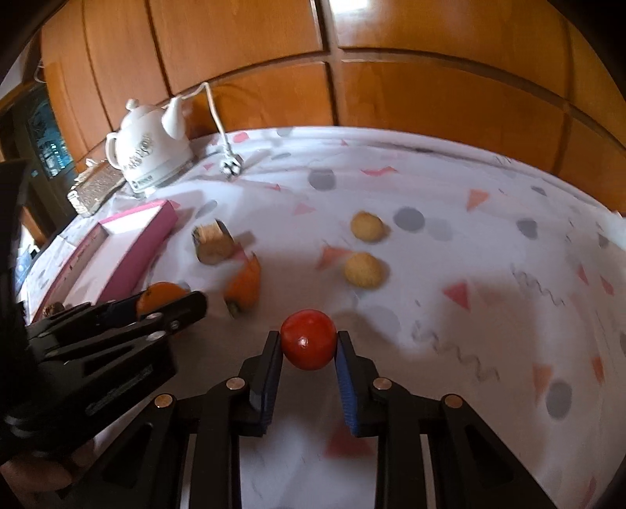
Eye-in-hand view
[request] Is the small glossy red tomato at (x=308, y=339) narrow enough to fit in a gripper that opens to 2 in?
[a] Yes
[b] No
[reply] [a] Yes
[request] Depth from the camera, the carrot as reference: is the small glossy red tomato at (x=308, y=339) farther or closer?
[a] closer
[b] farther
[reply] [a] closer
